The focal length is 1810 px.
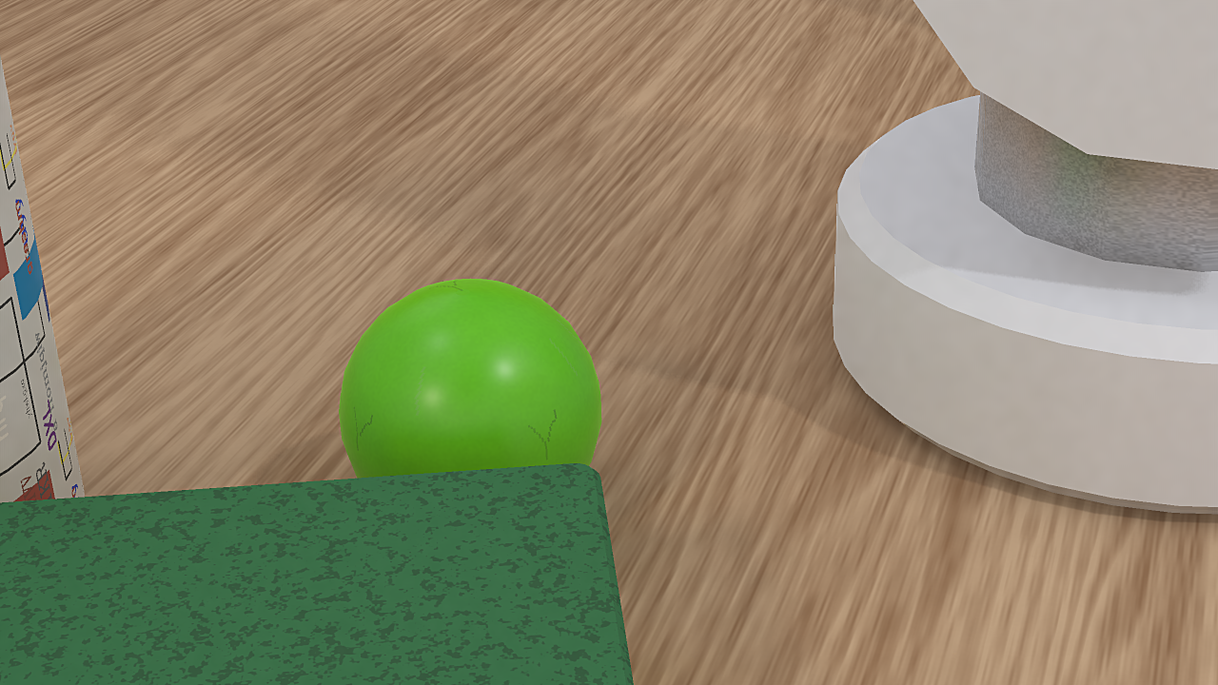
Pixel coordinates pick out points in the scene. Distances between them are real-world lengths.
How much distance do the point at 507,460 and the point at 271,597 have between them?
5.7cm

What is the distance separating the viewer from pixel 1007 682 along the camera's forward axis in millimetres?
267

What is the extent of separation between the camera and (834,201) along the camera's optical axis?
16.64 inches

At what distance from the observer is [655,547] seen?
0.300 m

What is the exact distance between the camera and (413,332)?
283 mm

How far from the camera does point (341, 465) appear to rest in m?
0.325

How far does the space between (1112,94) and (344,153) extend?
227mm

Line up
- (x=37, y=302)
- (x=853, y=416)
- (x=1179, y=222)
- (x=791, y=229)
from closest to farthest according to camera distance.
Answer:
(x=37, y=302) → (x=1179, y=222) → (x=853, y=416) → (x=791, y=229)

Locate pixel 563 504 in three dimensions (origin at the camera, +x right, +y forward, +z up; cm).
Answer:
(-0.6, 24.9, -2.2)

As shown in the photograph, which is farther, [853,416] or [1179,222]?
[853,416]

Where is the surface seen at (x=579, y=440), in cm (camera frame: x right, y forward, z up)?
(-0.5, 28.8, -1.6)

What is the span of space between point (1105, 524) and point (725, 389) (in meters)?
0.078

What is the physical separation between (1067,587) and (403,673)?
0.120 metres

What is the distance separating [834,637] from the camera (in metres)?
0.277

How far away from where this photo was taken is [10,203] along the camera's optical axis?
0.884 ft

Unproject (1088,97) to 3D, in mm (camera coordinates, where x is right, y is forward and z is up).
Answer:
(75, 284, 39)

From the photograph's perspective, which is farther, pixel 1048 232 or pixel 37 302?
pixel 1048 232

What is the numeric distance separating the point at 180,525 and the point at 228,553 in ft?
0.034

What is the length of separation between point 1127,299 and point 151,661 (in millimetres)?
168

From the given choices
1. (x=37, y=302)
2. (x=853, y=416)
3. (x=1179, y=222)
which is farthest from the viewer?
(x=853, y=416)

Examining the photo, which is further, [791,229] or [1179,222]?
[791,229]

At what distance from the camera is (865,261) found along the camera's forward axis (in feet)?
1.069

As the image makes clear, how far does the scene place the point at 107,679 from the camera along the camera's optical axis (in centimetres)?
21.8
